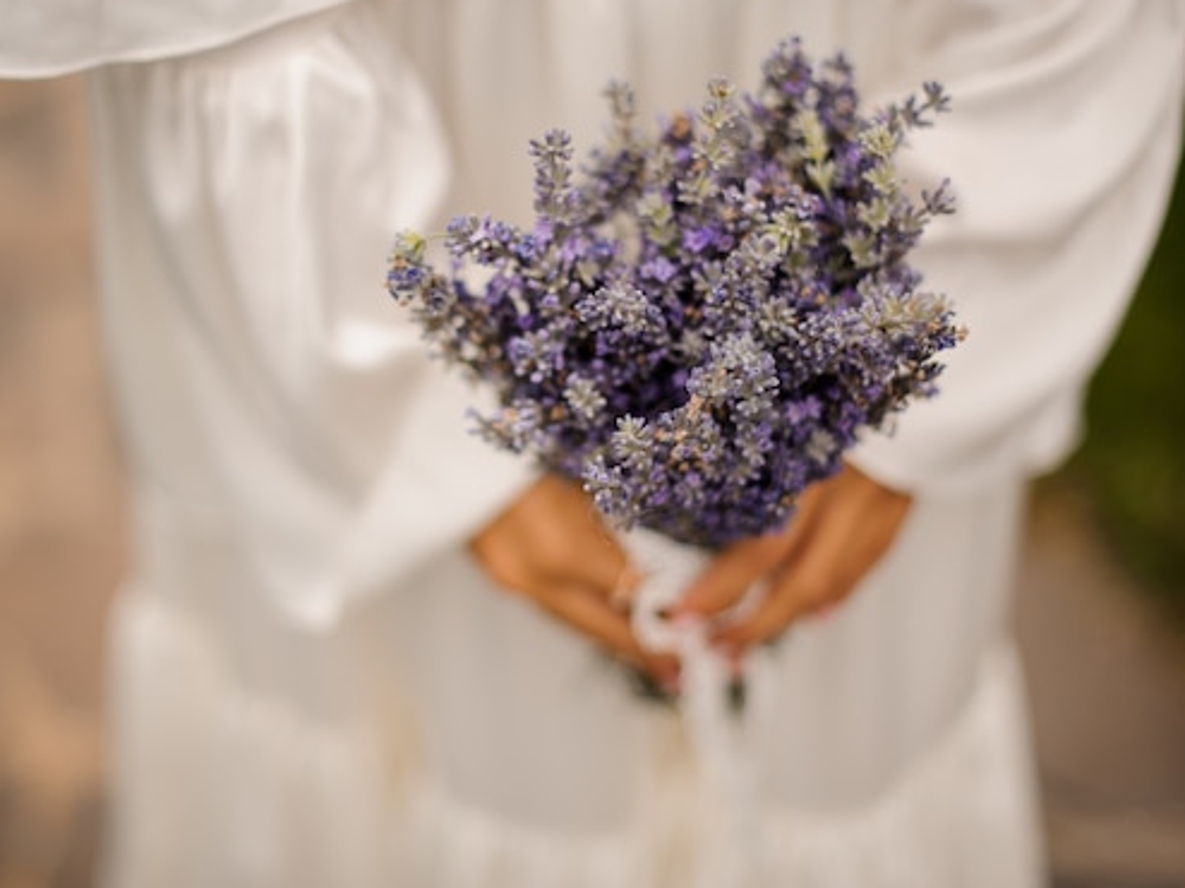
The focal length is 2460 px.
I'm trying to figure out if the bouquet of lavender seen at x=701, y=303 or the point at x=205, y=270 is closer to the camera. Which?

the bouquet of lavender seen at x=701, y=303

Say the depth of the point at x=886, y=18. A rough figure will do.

1109 millimeters

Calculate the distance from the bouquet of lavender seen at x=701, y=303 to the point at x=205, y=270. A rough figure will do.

276 millimeters

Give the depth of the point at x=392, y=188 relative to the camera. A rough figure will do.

1046 millimeters

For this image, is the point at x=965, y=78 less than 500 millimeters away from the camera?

no

